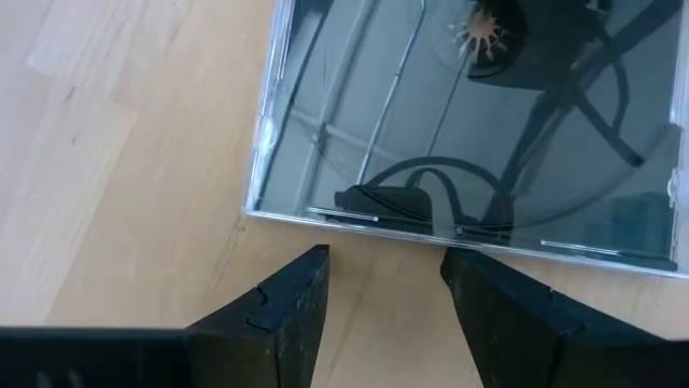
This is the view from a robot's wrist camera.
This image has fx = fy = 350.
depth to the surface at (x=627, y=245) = 10.2 centimetres
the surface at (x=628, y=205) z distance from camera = 10.2 centimetres
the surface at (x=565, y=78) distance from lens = 10.3 centimetres
